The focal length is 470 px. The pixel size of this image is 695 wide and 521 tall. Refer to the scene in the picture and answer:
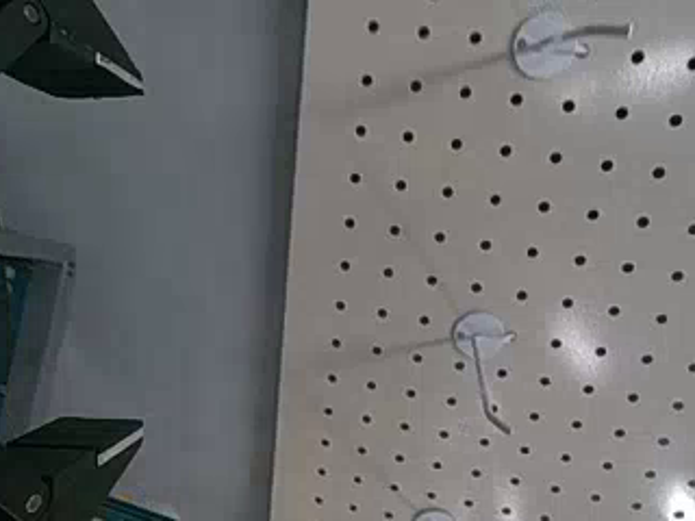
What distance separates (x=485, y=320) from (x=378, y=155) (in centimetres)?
12.7

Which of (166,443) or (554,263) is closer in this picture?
(554,263)

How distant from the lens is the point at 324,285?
323 millimetres

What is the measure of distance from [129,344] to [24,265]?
0.517ft

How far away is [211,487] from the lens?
0.442 meters

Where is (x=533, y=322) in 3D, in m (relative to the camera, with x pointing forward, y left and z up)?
(0.301, -0.121, -0.040)

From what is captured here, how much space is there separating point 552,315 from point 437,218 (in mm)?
98

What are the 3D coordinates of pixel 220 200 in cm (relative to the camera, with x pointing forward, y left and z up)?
(35.0, 9.3, 4.4)

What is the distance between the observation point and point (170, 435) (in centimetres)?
43.1

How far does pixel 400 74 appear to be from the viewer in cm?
27.4

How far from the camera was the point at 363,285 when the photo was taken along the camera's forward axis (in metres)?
0.317

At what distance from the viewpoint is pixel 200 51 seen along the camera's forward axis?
0.319m

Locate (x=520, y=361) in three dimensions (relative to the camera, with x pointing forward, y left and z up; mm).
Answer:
(311, -116, -68)

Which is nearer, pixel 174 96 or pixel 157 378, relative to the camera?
pixel 174 96

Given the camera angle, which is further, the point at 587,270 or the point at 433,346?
the point at 433,346

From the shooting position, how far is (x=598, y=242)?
0.915 ft

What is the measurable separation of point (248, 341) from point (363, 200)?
6.34 inches

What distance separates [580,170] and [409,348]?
0.515ft

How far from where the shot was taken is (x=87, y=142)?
35.7cm

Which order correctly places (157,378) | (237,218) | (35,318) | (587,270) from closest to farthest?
(35,318) → (587,270) → (237,218) → (157,378)

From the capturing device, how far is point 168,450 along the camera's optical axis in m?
0.438

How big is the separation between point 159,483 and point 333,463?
19.7 cm

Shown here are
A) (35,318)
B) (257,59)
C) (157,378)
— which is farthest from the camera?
(157,378)
